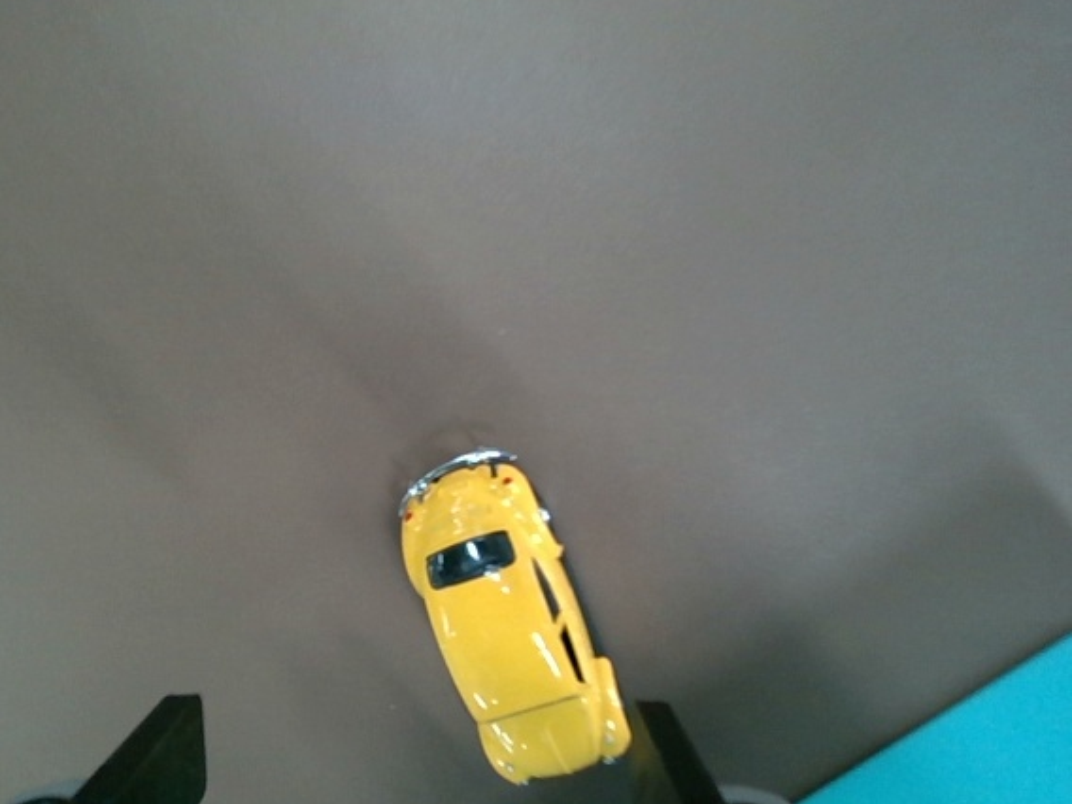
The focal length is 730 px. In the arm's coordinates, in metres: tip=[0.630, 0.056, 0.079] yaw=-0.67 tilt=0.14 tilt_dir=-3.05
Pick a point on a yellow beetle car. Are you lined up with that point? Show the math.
Yellow beetle car: pixel (504, 623)
Going straight down, the gripper lands at: (452, 614)
Offset right in the image ≈ 0.016 m
Offset up in the image ≈ -0.001 m
Image right, in the arm's axes = (cos(yaw), sin(yaw)) = (cos(-0.67), sin(-0.67)) = (0.784, -0.621)
Image up, in the arm's axes = (-sin(yaw), cos(yaw)) = (0.621, 0.784)
Move = offset right × image right + offset up × image up = 0.016 × (0.784, -0.621) + (-0.001) × (0.621, 0.784) = (0.012, -0.011) m
Goal = tip + move = (0.630, 0.056) + (0.012, -0.011) = (0.642, 0.045) m
Length of the move = √(0.012² + (-0.011)²) = 0.016 m
Lined up (within 0.02 m)? 0.016 < 0.02, so yes
